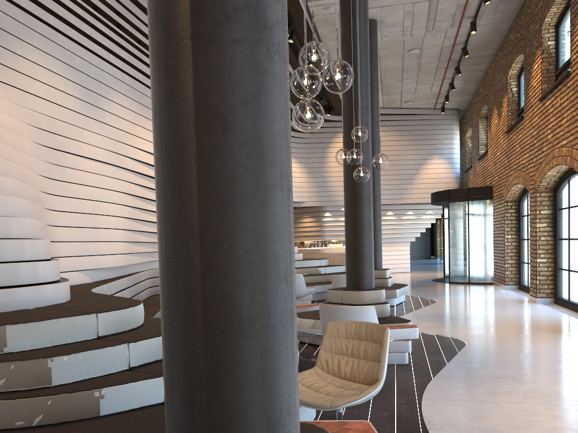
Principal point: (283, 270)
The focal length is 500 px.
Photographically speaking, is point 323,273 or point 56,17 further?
point 323,273

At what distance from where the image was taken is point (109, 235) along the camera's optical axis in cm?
688

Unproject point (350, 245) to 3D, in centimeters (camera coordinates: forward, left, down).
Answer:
(648, -88, -32)

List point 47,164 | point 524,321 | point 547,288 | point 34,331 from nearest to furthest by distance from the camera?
1. point 34,331
2. point 47,164
3. point 524,321
4. point 547,288

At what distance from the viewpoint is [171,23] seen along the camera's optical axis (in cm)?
120

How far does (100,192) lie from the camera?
6.67 metres

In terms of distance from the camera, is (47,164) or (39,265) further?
(47,164)

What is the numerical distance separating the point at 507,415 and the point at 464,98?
15871 millimetres

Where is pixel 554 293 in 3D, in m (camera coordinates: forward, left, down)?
(9.71, -5.30, 0.45)

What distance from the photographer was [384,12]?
10.2m

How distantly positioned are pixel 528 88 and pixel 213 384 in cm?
1097

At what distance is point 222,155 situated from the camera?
1193 mm

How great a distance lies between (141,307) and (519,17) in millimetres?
10886

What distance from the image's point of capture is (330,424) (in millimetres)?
2647

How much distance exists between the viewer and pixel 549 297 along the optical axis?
9777mm

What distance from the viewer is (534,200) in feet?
32.2

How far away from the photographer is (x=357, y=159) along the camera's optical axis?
509 centimetres

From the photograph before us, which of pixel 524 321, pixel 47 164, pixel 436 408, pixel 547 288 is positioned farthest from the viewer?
pixel 547 288

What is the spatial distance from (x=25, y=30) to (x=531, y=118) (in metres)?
8.98

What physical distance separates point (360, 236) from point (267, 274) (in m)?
5.30

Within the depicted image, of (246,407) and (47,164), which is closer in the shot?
(246,407)

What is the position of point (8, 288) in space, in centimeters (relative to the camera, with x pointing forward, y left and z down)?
(367, 203, 13)

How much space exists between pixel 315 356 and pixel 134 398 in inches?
124
